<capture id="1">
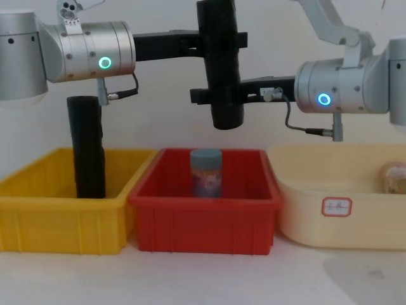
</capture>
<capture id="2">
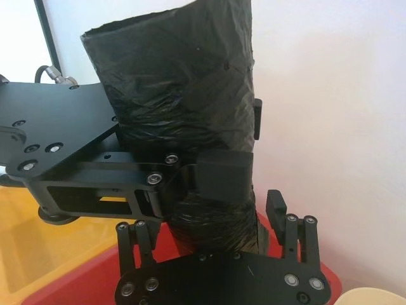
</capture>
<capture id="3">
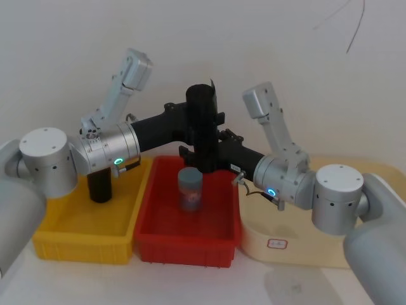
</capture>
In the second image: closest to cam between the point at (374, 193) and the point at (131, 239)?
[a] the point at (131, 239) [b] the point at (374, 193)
[a]
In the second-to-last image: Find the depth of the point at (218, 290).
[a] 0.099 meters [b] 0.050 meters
[a]
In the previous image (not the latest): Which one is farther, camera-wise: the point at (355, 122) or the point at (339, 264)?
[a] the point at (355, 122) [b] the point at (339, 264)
[b]
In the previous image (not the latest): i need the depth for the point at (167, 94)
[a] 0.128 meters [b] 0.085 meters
[b]
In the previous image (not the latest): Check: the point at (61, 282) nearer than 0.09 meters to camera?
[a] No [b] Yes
[a]
